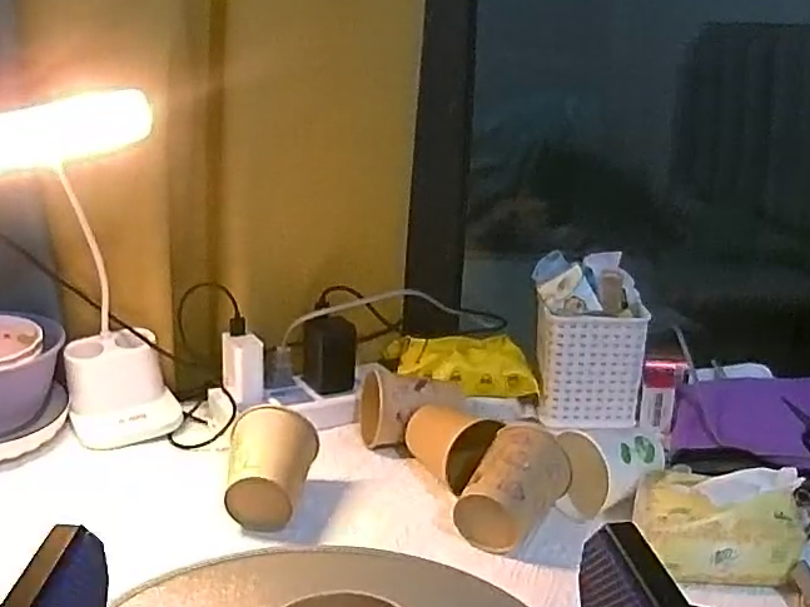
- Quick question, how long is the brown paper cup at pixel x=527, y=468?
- 10.1 centimeters.
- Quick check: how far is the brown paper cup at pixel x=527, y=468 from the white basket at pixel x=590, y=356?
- 19.9 centimeters.
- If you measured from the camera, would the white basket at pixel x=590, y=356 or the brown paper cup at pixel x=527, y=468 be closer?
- The brown paper cup.
